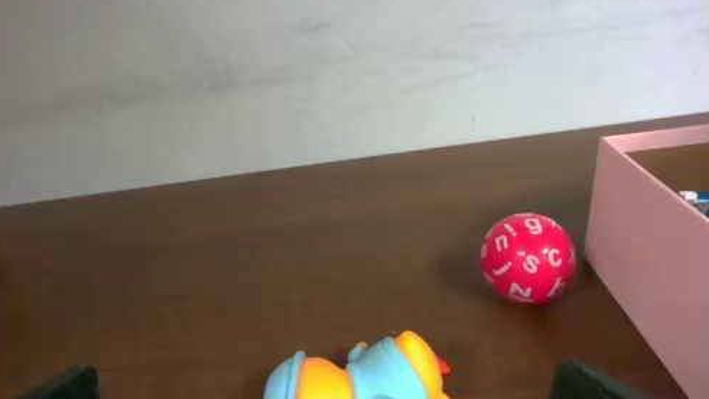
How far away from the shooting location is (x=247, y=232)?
19.48 inches

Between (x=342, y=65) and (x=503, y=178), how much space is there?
233mm

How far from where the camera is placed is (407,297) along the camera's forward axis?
14.60 inches

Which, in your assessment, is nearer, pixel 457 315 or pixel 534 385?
pixel 534 385

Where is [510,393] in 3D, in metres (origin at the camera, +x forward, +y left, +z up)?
(0.281, -0.094, -0.117)

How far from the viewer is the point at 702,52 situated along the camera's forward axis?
22.77 inches

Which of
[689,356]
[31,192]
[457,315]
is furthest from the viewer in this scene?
[31,192]

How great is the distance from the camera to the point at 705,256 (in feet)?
0.785

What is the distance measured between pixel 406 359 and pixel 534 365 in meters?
0.098

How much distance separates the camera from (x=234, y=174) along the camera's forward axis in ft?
2.100

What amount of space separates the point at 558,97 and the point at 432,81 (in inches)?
6.25

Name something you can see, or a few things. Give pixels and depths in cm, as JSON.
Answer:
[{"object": "red numbered ball", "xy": [526, 258], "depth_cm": 32.1}]

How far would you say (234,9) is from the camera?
21.68 inches

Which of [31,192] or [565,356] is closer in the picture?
[565,356]

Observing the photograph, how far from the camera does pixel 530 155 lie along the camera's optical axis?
1.866 ft

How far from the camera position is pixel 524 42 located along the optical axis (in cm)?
57.1

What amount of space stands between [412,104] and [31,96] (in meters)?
0.492

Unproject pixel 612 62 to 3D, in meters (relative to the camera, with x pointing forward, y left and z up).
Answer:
(0.582, -0.310, 0.163)
